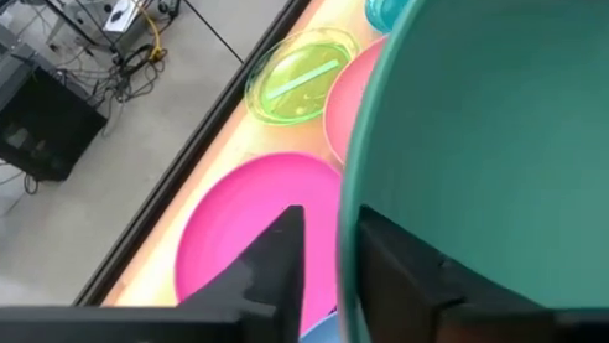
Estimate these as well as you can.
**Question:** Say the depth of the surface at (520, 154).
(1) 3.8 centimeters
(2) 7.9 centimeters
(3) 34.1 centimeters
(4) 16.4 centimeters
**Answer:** 4

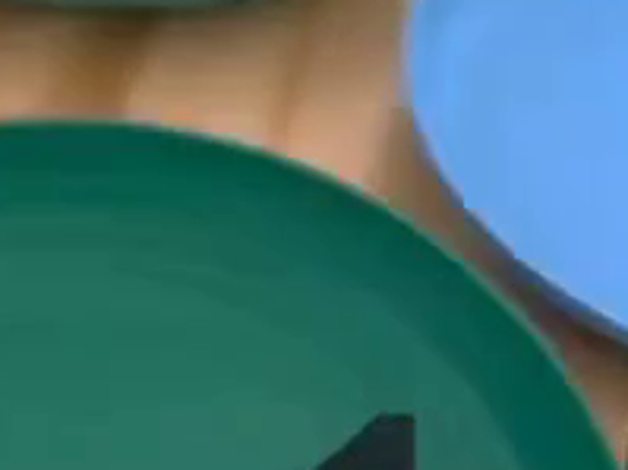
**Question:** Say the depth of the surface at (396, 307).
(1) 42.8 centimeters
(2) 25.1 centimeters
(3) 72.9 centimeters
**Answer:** 2

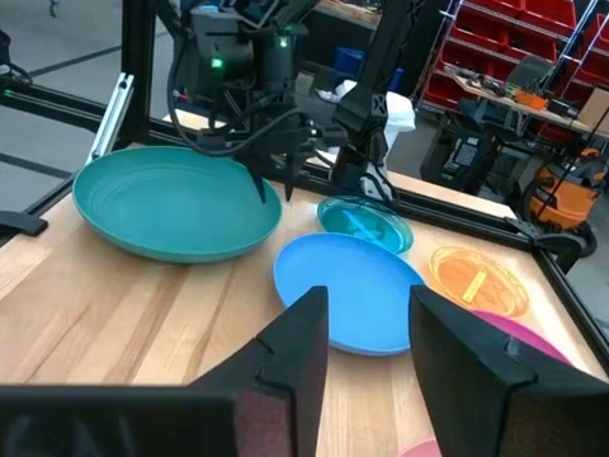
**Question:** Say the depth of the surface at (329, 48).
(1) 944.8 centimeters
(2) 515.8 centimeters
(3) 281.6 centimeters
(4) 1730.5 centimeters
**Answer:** 3

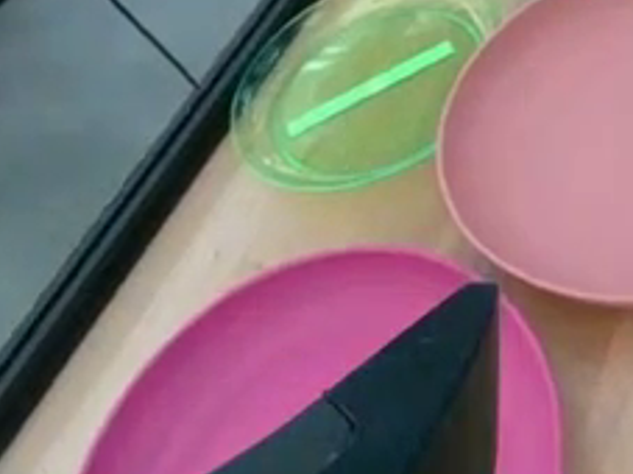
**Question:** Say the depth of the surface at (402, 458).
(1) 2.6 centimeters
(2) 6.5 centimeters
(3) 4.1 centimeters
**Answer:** 2

